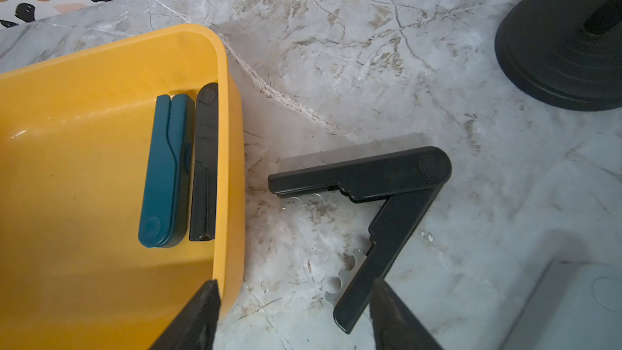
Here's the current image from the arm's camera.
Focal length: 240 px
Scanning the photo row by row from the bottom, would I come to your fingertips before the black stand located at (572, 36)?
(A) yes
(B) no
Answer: (A) yes
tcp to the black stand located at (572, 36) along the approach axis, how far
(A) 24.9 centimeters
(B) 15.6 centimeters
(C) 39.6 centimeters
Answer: (B) 15.6 centimeters
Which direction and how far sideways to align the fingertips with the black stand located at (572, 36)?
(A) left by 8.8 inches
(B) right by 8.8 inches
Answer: (B) right by 8.8 inches
